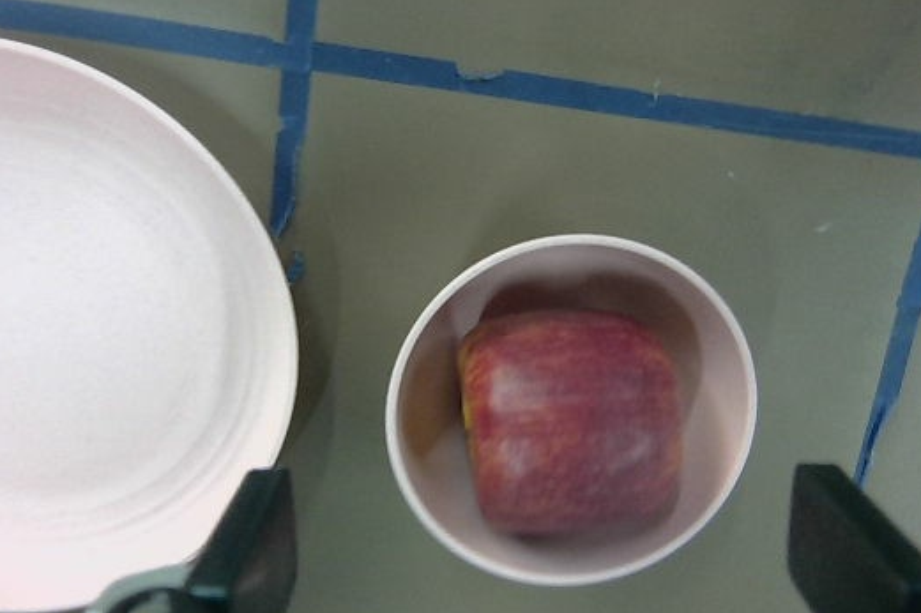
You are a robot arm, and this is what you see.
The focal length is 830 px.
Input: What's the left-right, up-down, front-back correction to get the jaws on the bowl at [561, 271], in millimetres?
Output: right: 13 mm, up: 19 mm, forward: 129 mm
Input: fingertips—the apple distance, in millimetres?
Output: 87 mm
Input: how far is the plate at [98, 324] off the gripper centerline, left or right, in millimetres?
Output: left: 147 mm
